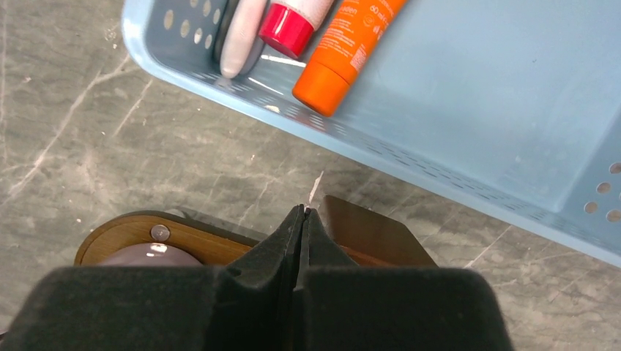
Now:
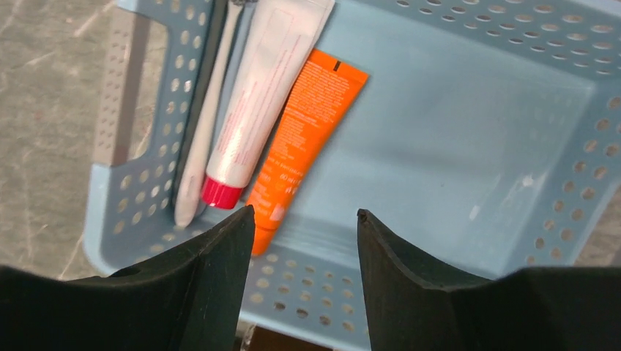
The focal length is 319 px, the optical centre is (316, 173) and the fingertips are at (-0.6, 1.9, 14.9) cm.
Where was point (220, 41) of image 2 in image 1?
out of view
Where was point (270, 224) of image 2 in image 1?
[349, 72]
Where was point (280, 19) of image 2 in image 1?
out of view
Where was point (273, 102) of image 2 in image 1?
out of view
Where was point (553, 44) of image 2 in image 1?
out of view
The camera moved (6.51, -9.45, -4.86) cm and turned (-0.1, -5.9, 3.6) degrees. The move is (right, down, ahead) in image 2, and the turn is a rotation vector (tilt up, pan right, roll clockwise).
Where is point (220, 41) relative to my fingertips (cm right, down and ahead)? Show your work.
In image 1: out of view, so can't triangulate
Depth ≈ 21.8 cm
Right of the camera ≈ -6.6 cm
Down from the camera ≈ -9.2 cm
From the fingertips = (right, down, depth) − fingertips = (-6.6, -9.2, 21.8) − (-0.6, 1.9, 14.9) = (-6.0, -11.1, 6.9) cm
If I closed now, would that point be between the fingertips? no
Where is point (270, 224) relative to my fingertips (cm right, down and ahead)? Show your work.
In image 1: (349, 72)
Lens distortion: small
Without the rotation = (349, 72) rotated by (0.1, 5.9, -3.6) degrees = (376, 67)
Parallax in y = 67 − 224 = -157 px
Pixels from centre = 67 − 173 = -106 px
Depth = (focal length × move down − pixels from centre × move ahead) / parallax = (319 × (-9.45) − (-106) × (-4.86)) / (-157) = (-3014.55 − 515.16) / (-157) = -3529.71 / (-157) = 22.5 cm
Right of the camera = (x − centre x) × depth / focal length = (270 − 316) × 22.5 / 319 = -3.2 cm
Down from the camera = (y − centre y) × depth / focal length = (224 − 173) × 22.5 / 319 = 3.6 cm
From the fingertips = (right, down, depth) − fingertips = (-3.2, 3.6, 22.5) − (-0.6, 1.9, 14.9) = (-2.6, 1.7, 7.6) cm
If I closed now, would that point be between the fingertips? no
